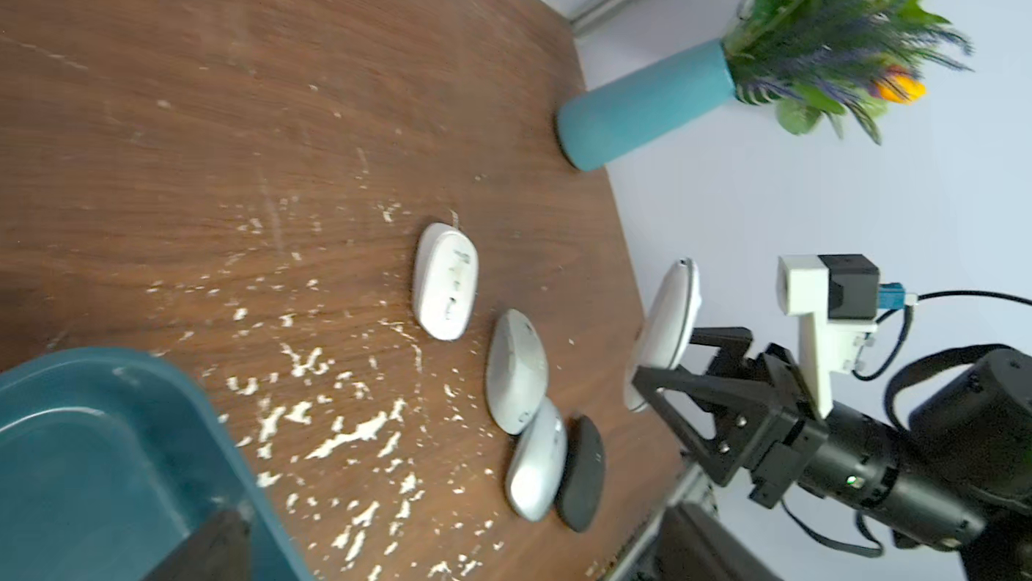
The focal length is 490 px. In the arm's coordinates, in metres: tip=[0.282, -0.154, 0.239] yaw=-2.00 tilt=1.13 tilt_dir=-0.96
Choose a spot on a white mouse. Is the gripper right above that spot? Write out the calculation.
White mouse: pixel (515, 378)
Going straight down, the gripper lands at: (105, 511)
Gap right in the image ≈ 0.288 m
Gap up in the image ≈ 0.093 m
Image right, in the arm's axes = (cos(yaw), sin(yaw)) = (cos(-2.00), sin(-2.00)) = (-0.416, -0.909)
Image up, in the arm's axes = (-sin(yaw), cos(yaw)) = (0.909, -0.416)
Move = gap right * image right + gap up * image up = 0.288 * (-0.416, -0.909) + 0.093 * (0.909, -0.416) = (-0.035, -0.300) m
New position = tip + move = (0.282, -0.154) + (-0.035, -0.300) = (0.247, -0.454) m
Length of the move = sqrt((-0.035)^2 + (-0.300)^2) = 0.302 m
Lined up (within 0.02 m)? 0.302 >= 0.02, so no
